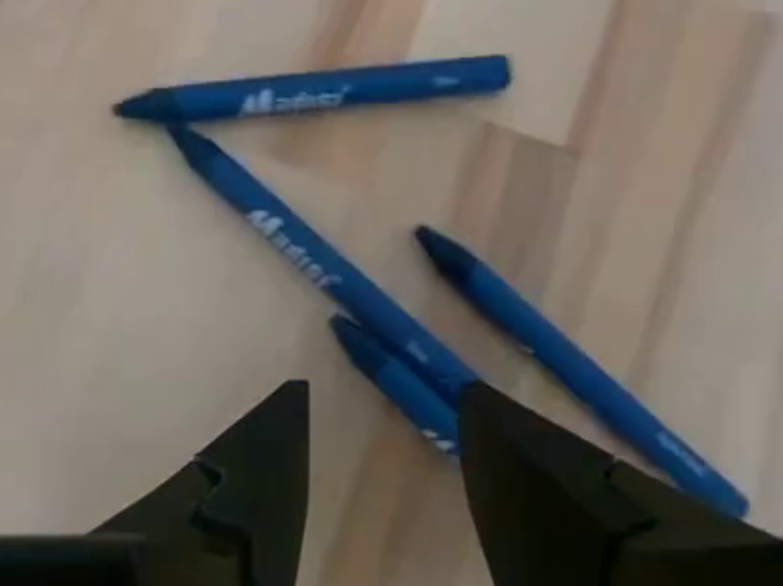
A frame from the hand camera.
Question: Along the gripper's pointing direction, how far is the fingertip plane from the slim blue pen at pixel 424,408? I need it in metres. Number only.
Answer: 0.015

